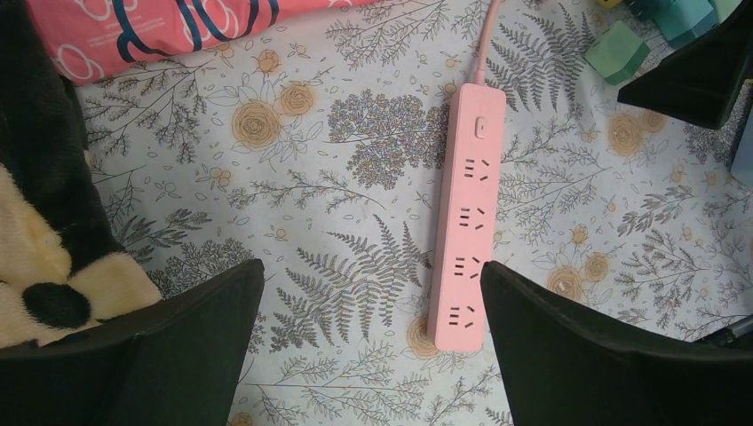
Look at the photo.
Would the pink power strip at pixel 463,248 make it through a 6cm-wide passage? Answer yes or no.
yes

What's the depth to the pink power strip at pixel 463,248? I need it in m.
around 0.324m

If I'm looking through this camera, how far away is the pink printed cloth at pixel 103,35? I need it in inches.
around 10.0in

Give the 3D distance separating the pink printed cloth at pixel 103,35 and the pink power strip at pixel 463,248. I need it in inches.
around 12.0in

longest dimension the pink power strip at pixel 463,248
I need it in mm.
around 228mm

